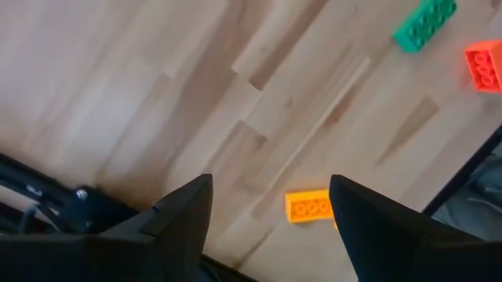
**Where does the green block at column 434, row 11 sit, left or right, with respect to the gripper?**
Right for the green block at column 434, row 11.

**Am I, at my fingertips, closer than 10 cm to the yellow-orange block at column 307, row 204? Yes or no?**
No.

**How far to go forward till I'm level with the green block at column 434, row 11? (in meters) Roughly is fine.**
Roughly 0.22 m.

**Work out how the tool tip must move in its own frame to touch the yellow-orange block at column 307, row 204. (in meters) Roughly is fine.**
It's 0.06 m to the right, 0.13 m down and 0.19 m forward.

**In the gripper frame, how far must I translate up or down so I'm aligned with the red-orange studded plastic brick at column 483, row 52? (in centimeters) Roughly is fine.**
It's 6 cm up in the gripper's frame.

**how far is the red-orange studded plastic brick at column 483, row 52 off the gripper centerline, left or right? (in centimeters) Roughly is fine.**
It's 27 cm to the right.

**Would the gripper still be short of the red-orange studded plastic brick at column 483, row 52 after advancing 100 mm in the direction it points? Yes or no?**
Yes.

